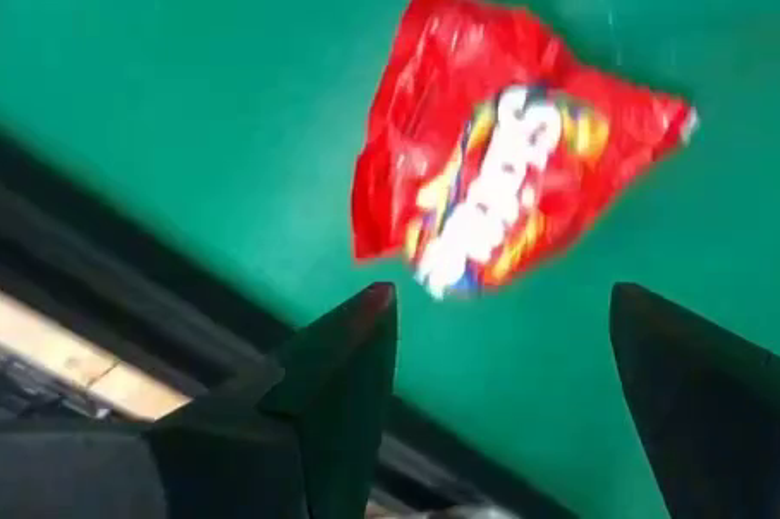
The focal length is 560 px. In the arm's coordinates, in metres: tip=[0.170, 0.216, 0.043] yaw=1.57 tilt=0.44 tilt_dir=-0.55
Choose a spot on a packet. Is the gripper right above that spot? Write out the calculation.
Packet: at (500, 158)
Spot straight below the gripper: (532, 221)
Offset right in the image ≈ -0.008 m
Offset up in the image ≈ 0.013 m
Image right, in the arm's axes = (cos(yaw), sin(yaw)) = (cos(1.57), sin(1.57)) = (0.001, 1.000)
Image up, in the arm's axes = (-sin(yaw), cos(yaw)) = (-1.000, 0.001)
Move = offset right × image right + offset up × image up = -0.008 × (0.001, 1.000) + 0.013 × (-1.000, 0.001) = (-0.013, -0.008) m
Target = tip + move = (0.170, 0.216) + (-0.013, -0.008) = (0.157, 0.208) m
Length of the move = √((-0.013)² + (-0.008)²) = 0.015 m
Lined up (within 0.02 m)? 0.015 < 0.02, so yes
